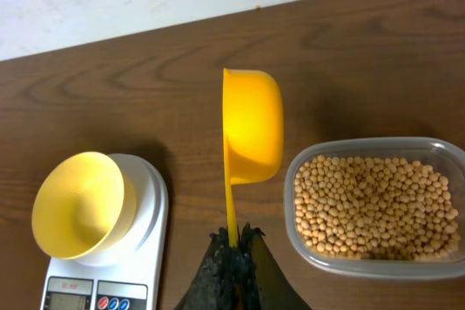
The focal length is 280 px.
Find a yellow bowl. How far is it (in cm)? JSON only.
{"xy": [85, 208], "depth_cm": 35.4}
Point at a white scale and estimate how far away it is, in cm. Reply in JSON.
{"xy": [104, 283], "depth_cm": 33.0}
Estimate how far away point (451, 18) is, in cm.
37.1
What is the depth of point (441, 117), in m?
0.325
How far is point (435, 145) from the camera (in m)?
0.246
